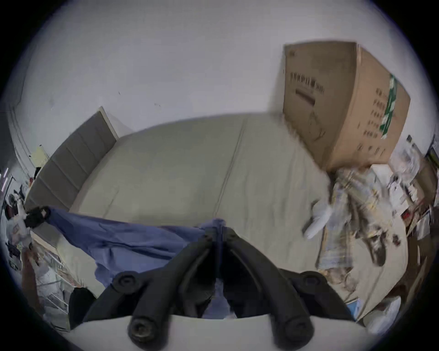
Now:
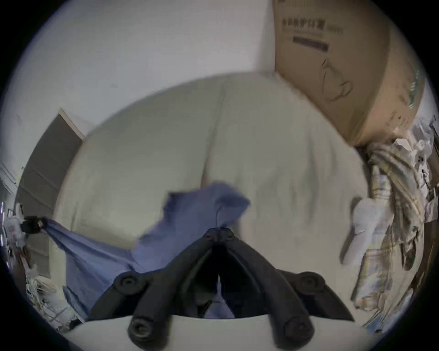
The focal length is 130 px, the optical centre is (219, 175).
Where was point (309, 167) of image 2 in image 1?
[286, 180]
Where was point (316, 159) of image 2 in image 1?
[291, 177]
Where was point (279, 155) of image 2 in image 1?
[270, 173]
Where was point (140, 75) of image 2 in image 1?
[180, 101]
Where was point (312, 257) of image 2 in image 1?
[282, 225]
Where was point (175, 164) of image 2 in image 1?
[211, 171]
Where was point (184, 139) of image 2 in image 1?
[217, 158]
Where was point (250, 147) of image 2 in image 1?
[254, 167]
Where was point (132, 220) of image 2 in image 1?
[180, 198]
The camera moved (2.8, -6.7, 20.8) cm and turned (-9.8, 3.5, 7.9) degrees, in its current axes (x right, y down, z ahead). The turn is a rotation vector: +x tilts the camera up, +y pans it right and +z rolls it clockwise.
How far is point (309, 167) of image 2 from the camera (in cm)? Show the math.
In image 1: (286, 180)
Lens distortion: too large to triangulate
Depth by eye ≈ 21.1 cm
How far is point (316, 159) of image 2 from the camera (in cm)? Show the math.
In image 1: (291, 177)
Lens distortion: too large to triangulate
Depth by eye ≈ 21.7 cm
